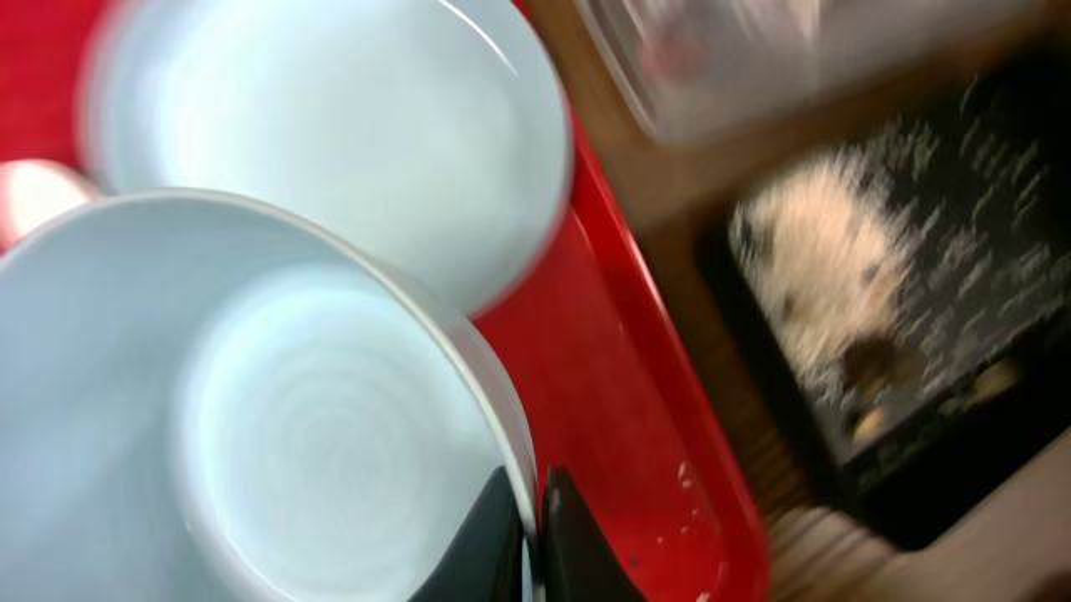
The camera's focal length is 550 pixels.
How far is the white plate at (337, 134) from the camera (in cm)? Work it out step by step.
Actual span ≈ 18.9 cm
Edge pixels: (109, 27), (566, 184)
Span in pixels = √((566 − 109)² + (184 − 27)²) = 483 px
Distance = focal length × actual span / span in pixels = 550 × 18.9 / 483 = 21.5 cm
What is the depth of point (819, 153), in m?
0.295
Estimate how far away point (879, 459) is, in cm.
28.3
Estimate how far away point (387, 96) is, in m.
0.239
